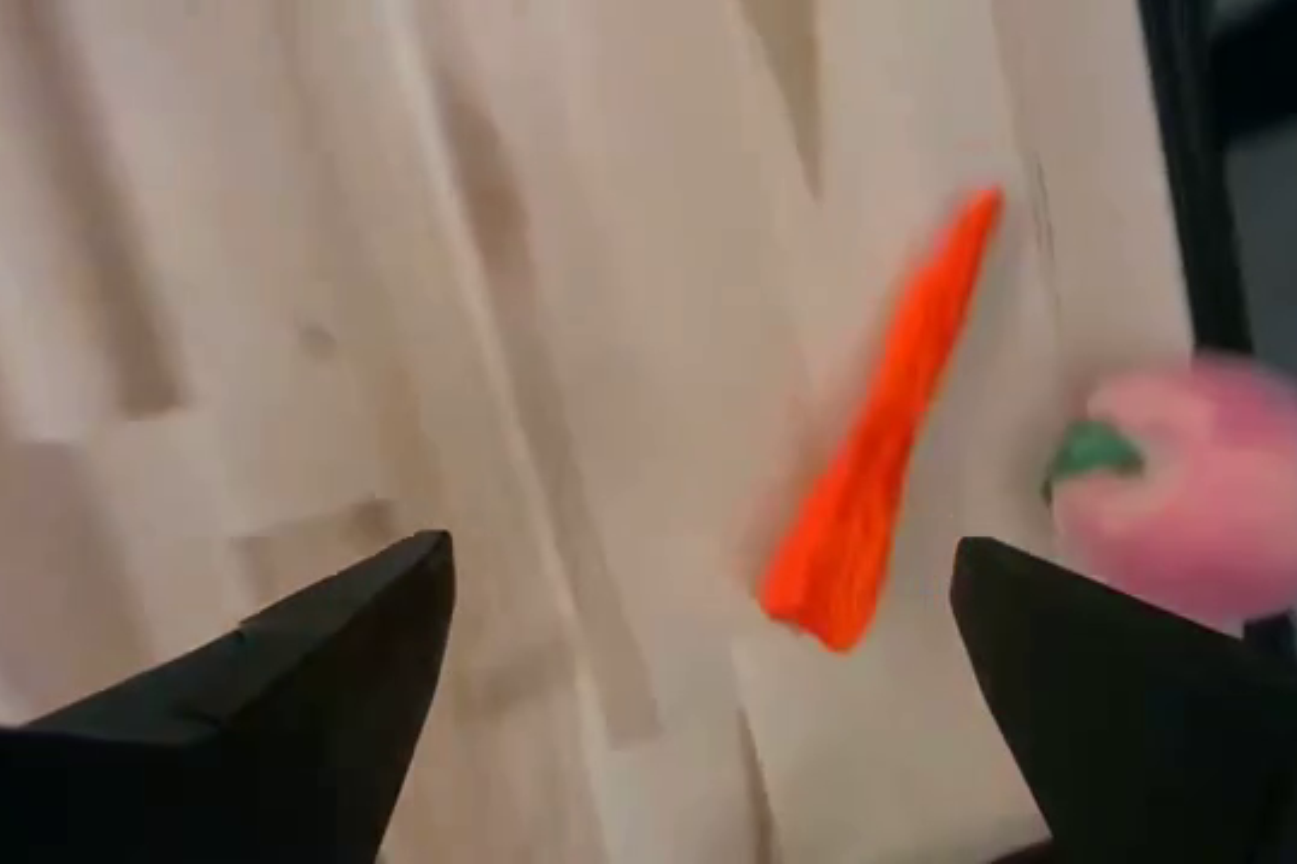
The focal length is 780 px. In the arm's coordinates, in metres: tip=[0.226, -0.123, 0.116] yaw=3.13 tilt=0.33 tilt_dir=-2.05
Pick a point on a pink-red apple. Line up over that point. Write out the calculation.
Pink-red apple: at (1199, 480)
Where the gripper would land: (616, 475)
Gap right in the picture ≈ 0.162 m
Gap up in the picture ≈ 0.001 m
Picture right, in the arm's axes = (cos(yaw), sin(yaw)) = (cos(3.13), sin(3.13)) = (-1.000, 0.012)
Picture up, in the arm's axes = (-sin(yaw), cos(yaw)) = (-0.012, -1.000)
Move = gap right × picture right + gap up × picture up = 0.162 × (-1.000, 0.012) + 0.001 × (-0.012, -1.000) = (-0.162, 0.001) m
Goal = tip + move = (0.226, -0.123) + (-0.162, 0.001) = (0.064, -0.122) m
Distance to move = √((-0.162)² + 0.001²) = 0.162 m
Already lined up (within 0.02 m)? 0.162 ≥ 0.02, so no
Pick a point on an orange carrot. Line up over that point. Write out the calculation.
Orange carrot: at (874, 456)
Where the gripper would land: (616, 475)
Gap right in the picture ≈ 0.082 m
Gap up in the picture ≈ 0.006 m
Picture right, in the arm's axes = (cos(yaw), sin(yaw)) = (cos(3.13), sin(3.13)) = (-1.000, 0.012)
Picture up, in the arm's axes = (-sin(yaw), cos(yaw)) = (-0.012, -1.000)
Move = gap right × picture right + gap up × picture up = 0.082 × (-1.000, 0.012) + 0.006 × (-0.012, -1.000) = (-0.082, -0.005) m
Goal = tip + move = (0.226, -0.123) + (-0.082, -0.005) = (0.144, -0.128) m
Distance to move = √((-0.082)² + (-0.005)²) = 0.082 m
Already lined up (within 0.02 m)? 0.082 ≥ 0.02, so no
